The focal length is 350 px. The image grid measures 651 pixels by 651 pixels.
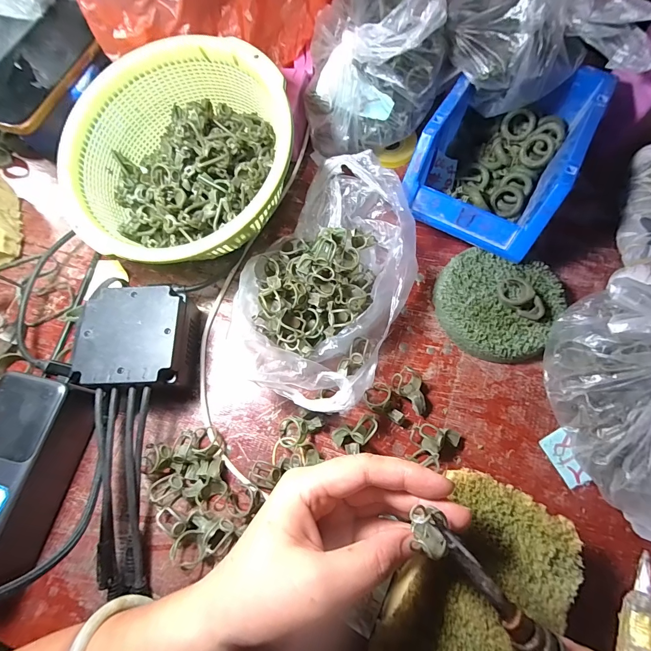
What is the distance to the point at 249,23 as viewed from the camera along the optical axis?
332mm

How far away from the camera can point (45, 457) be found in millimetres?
245

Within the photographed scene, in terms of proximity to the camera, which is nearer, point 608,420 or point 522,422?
point 608,420

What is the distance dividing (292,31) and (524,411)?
0.427 m

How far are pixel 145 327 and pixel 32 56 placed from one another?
338mm

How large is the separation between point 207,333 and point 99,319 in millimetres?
82

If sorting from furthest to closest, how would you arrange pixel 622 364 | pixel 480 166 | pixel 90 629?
pixel 480 166 → pixel 622 364 → pixel 90 629

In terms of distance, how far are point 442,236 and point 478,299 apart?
0.272ft

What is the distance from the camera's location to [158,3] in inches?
11.34

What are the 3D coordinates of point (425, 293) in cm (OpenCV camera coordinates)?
(9.3, -3.0, 32.3)

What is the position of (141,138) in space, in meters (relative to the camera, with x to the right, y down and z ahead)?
(-0.186, -0.189, 0.352)

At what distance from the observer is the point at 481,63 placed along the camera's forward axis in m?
0.291

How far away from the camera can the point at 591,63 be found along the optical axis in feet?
0.984

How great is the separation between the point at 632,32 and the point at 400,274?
0.250 m

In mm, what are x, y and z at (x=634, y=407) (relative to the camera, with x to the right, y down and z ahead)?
(208, 55, 235)

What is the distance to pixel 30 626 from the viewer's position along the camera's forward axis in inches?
9.58

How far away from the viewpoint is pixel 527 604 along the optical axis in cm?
20.5

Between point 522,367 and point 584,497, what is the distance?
0.339 feet

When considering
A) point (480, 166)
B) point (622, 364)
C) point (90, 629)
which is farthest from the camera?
point (480, 166)

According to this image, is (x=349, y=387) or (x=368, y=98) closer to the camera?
(x=349, y=387)

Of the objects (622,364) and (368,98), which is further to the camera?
(368,98)

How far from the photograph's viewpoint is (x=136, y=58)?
0.990 ft

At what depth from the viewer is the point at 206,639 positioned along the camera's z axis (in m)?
0.165
